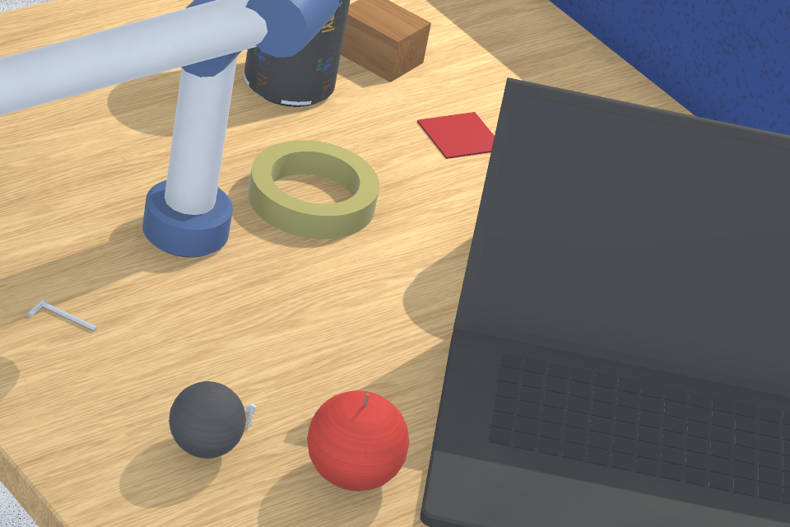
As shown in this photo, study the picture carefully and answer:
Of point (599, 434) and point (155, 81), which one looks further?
point (155, 81)

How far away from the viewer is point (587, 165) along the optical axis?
2.04 meters

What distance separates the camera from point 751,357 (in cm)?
208.9

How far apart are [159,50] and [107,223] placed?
0.23m

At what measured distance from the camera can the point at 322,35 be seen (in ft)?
7.53

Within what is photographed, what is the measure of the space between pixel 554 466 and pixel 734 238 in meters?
0.24

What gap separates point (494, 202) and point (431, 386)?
0.500 ft

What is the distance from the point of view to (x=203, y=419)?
75.11 inches

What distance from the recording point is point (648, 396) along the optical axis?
2070 mm

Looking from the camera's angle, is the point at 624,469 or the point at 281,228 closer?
the point at 624,469

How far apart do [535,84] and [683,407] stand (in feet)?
0.92

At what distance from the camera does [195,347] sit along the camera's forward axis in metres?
2.05

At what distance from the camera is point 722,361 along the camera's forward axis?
209.2cm

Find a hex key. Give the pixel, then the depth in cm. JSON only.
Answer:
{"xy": [62, 314], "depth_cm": 204.8}

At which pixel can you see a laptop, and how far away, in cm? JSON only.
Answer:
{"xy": [620, 324], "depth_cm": 208.8}

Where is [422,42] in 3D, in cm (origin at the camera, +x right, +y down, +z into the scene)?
(2.5, -20.3, 241.2)

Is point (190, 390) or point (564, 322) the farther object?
point (564, 322)

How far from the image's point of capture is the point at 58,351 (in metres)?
2.02

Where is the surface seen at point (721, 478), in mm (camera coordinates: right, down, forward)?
(249, 164, 2002)
